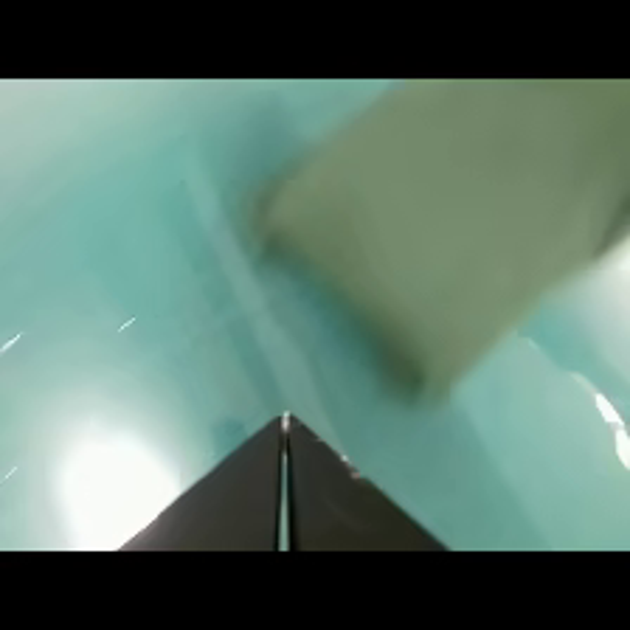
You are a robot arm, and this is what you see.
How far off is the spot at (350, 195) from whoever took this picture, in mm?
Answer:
The spot at (350, 195) sits about 471 millimeters away.
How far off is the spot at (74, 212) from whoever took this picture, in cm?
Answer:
The depth is 48.1 centimeters.
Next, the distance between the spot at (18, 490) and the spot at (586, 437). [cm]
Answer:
Best guess: 38.4 centimeters.
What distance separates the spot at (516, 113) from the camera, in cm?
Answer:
Depth: 48.3 centimeters.
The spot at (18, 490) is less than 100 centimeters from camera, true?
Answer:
yes
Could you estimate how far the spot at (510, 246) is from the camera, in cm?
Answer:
47.0 centimeters or so.
